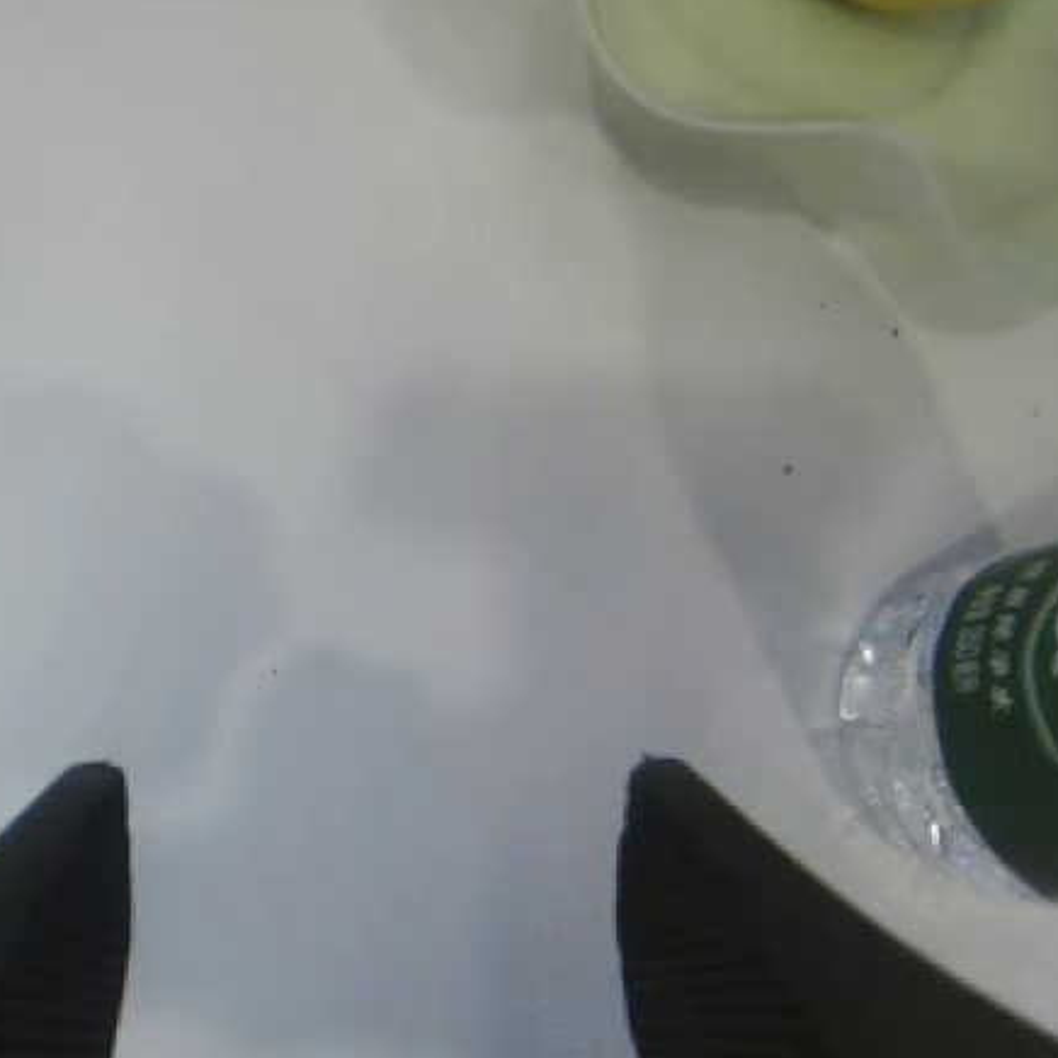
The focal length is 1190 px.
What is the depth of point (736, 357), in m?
0.24
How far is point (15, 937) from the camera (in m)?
0.09
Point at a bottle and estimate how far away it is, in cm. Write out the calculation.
Pixel: (981, 683)
Edges: (983, 564), (983, 884)
Size in pixels = 884 - 564 = 320 px
Real size ≈ 5.4 cm
Distance from the camera = focal length * real size / size in pixels = 1190 * 5.4 / 320 = 20.1 cm
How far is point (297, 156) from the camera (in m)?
0.22
